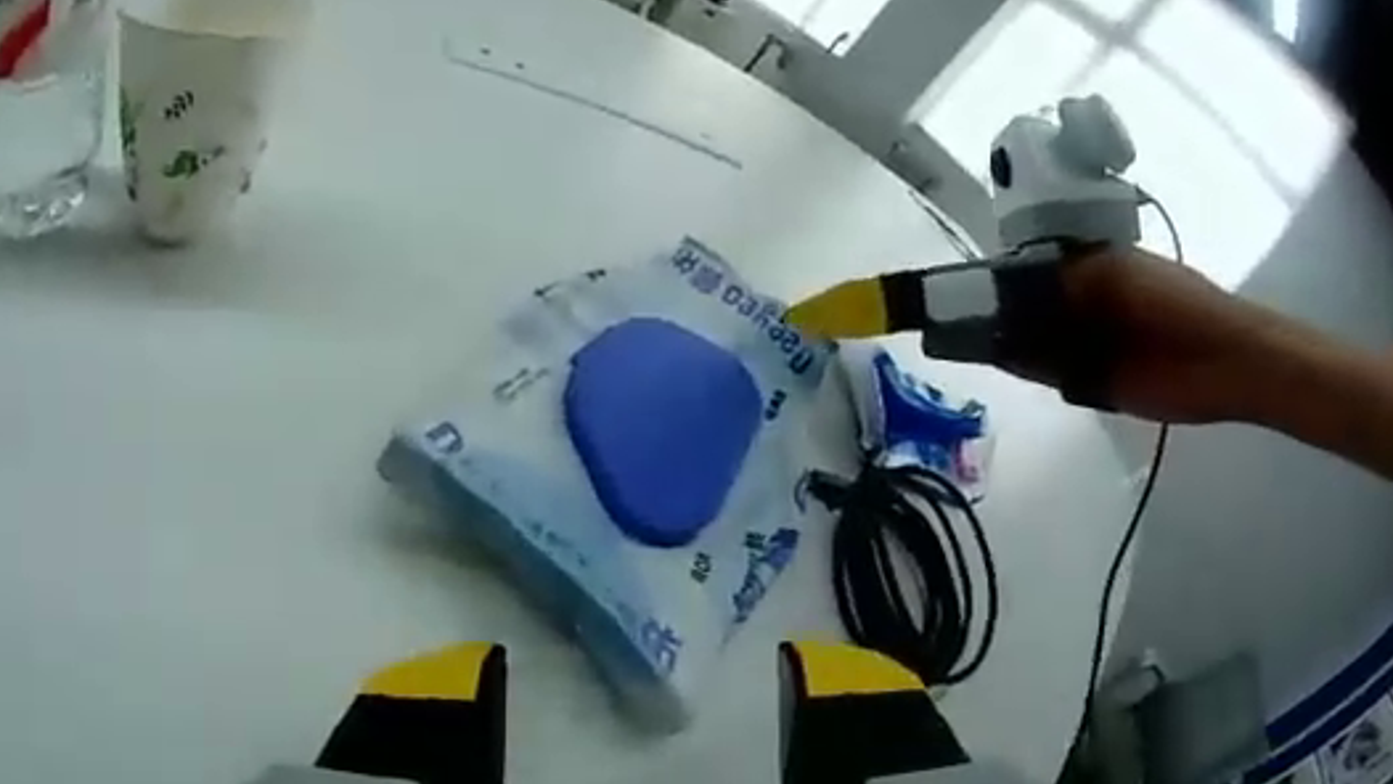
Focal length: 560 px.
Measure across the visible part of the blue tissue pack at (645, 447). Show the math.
Real size ≈ 13.0 cm
Edges: (507, 316), (777, 574)
Apparent size = √((777 − 507)² + (574 − 316)²) = 373 px
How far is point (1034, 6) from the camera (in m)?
1.721
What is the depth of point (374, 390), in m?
0.153
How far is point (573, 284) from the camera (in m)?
0.211
